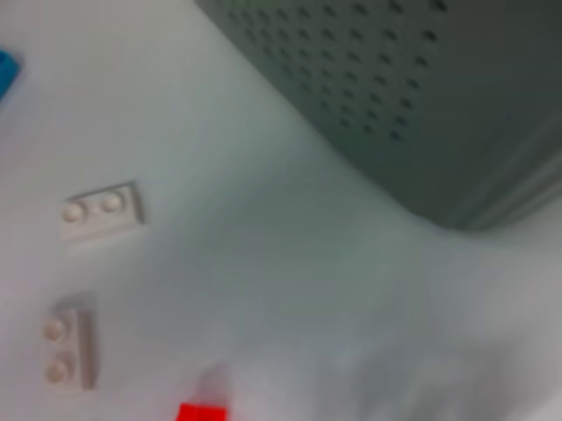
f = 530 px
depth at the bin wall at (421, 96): 14.0 centimeters
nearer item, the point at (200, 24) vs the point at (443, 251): the point at (443, 251)
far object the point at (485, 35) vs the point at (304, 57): the point at (304, 57)
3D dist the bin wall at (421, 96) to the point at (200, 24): 14.8 centimeters
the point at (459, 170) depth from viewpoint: 15.4 centimeters
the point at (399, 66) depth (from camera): 13.8 centimeters
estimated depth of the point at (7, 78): 24.7 centimeters
